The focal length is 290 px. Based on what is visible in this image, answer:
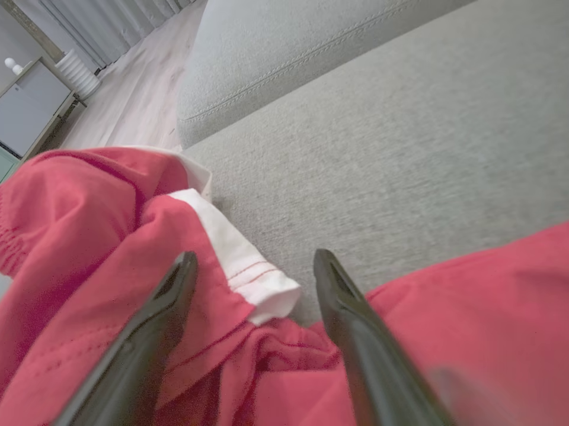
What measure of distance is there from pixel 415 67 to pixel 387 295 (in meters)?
0.159

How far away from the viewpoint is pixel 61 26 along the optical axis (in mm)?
2859

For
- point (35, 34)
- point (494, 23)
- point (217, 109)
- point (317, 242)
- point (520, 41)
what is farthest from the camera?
point (35, 34)

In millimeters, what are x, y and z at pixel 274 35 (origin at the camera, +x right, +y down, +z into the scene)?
(-15, -232, 399)

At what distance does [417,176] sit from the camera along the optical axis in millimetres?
139

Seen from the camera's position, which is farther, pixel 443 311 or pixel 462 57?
pixel 462 57

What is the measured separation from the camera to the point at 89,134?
6.306 ft

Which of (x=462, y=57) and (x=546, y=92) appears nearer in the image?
(x=546, y=92)

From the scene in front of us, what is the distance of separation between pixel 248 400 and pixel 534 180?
5.00 inches

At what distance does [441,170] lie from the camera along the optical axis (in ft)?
0.443

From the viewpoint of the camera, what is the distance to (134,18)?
2.947 meters

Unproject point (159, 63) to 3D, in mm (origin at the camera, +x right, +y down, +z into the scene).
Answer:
(-917, -1100, 2120)

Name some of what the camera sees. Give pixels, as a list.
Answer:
- white hem band (233,255)

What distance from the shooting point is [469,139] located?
0.459ft

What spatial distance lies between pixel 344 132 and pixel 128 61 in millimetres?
3279

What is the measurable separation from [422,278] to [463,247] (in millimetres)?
22

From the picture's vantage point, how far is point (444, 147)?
143 millimetres

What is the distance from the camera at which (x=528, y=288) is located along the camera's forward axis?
0.089 meters
